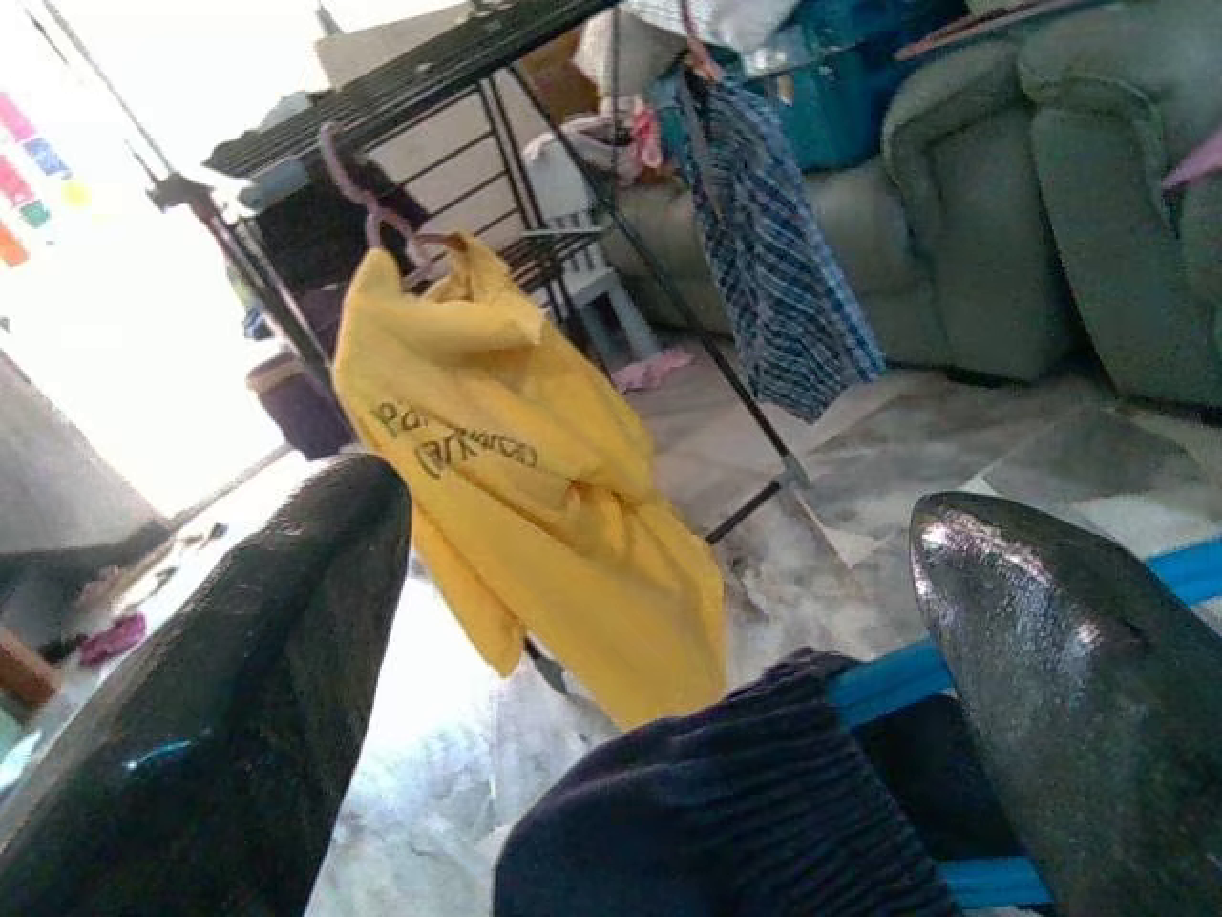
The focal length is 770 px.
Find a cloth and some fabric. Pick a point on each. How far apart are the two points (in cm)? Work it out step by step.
Cloth: at (804, 335), depth ≈ 84.8 cm
Fabric: at (745, 807), depth ≈ 17.3 cm
Offset in the image plane ≈ 28.1 cm
Depth offset = 84.8 − 17.3 = 67.5 cm
Total distance = √(offset in the image plane² + depth offset²) = √(28.1² + 67.5²) = 73.1 cm
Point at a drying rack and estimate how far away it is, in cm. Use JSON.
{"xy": [451, 67], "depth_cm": 65.3}
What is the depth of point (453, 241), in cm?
68.0
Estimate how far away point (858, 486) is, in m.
1.242
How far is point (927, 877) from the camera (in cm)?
17.3
